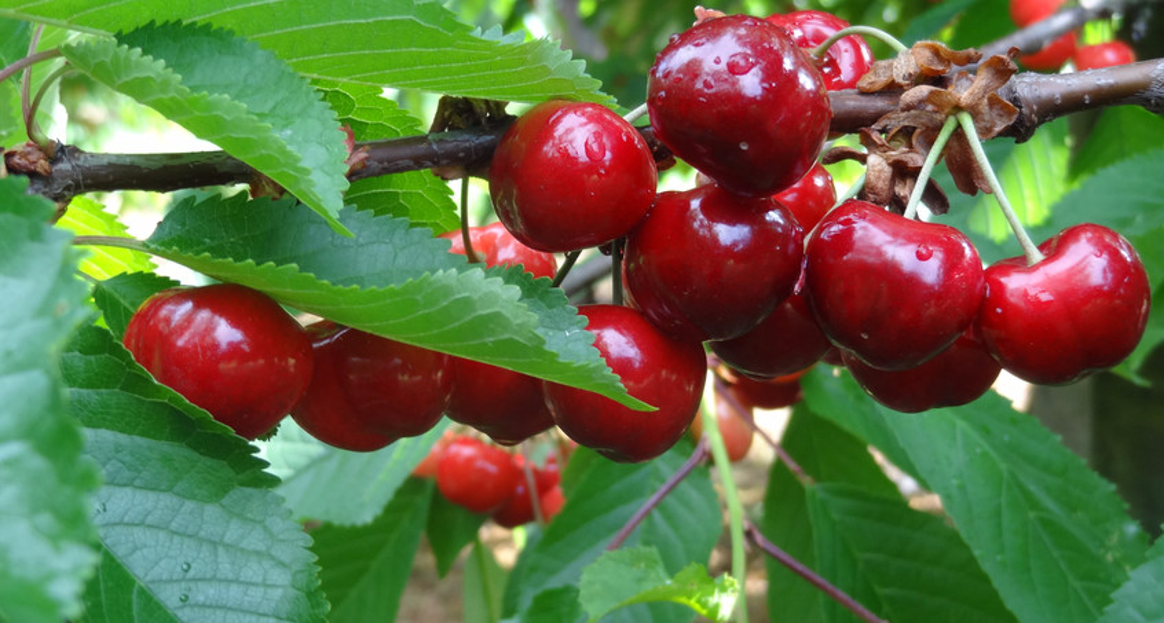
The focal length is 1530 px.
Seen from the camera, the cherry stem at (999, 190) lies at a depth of 20.1 centimetres.
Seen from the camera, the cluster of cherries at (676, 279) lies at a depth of 20.3 centimetres.
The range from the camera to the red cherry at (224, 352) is 19.7 centimetres.
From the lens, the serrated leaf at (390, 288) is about 17.9 centimetres away.
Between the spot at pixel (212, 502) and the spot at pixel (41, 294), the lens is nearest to the spot at pixel (41, 294).
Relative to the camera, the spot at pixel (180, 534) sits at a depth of 19.0 centimetres.
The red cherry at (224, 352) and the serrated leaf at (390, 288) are 3.0 centimetres apart.
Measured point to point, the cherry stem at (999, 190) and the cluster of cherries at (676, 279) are 4.4 centimetres apart.
